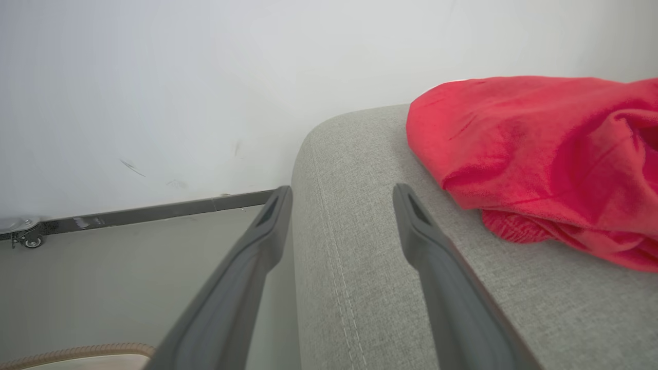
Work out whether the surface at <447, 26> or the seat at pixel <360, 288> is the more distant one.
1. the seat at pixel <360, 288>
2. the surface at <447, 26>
2
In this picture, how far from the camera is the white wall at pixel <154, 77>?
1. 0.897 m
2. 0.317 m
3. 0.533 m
3
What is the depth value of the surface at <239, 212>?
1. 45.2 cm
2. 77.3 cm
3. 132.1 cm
2
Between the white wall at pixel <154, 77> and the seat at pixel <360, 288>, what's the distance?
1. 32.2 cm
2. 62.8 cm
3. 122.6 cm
2
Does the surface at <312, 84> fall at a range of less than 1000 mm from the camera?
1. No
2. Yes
2
